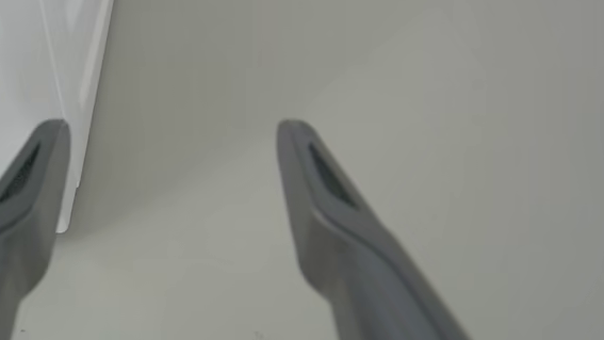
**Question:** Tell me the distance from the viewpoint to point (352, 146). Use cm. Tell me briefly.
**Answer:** The camera is separated from point (352, 146) by 56.5 cm.

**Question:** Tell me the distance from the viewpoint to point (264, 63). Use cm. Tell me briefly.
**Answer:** The camera is separated from point (264, 63) by 59.5 cm.

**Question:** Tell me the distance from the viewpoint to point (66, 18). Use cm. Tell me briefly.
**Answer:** The camera is separated from point (66, 18) by 34.1 cm.

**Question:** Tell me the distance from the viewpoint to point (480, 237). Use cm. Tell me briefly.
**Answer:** The camera is separated from point (480, 237) by 54.6 cm.

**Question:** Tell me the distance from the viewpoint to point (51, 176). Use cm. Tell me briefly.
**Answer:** The camera is separated from point (51, 176) by 8.7 cm.

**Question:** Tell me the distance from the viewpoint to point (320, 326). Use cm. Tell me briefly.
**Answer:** The camera is separated from point (320, 326) by 46.7 cm.

